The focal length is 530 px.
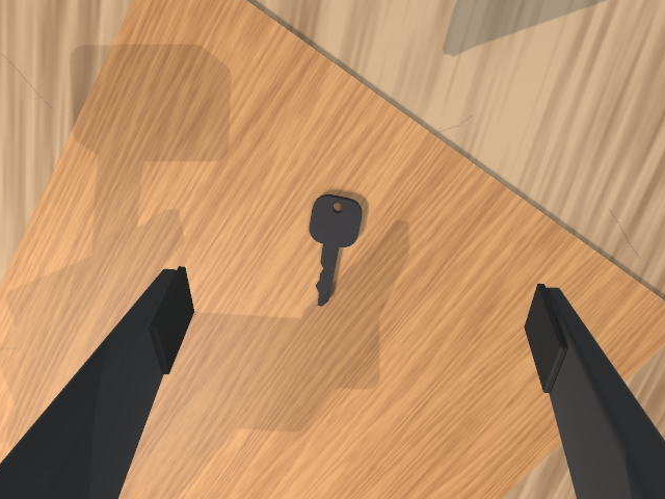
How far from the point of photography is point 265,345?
225mm

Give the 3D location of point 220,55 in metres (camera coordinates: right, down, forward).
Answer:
(-0.038, -0.066, 0.185)

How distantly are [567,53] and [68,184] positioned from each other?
0.610 ft

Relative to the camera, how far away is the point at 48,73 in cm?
19.5

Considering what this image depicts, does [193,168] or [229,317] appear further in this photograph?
[229,317]

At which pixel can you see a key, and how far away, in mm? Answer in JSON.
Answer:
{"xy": [333, 235], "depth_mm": 201}

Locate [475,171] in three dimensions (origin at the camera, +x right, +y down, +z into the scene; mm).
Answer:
(52, -28, 191)

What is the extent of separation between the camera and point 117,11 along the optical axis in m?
0.185

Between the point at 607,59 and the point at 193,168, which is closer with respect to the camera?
the point at 607,59

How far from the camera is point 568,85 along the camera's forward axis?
0.179m

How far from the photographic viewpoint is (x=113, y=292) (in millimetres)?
223

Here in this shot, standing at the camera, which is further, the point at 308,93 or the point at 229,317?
the point at 229,317

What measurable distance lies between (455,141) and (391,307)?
69 mm

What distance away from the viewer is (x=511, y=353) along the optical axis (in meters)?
0.216

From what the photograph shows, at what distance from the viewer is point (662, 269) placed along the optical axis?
0.652ft

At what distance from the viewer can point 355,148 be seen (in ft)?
0.630

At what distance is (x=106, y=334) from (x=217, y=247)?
65mm

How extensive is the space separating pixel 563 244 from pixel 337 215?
0.086 meters
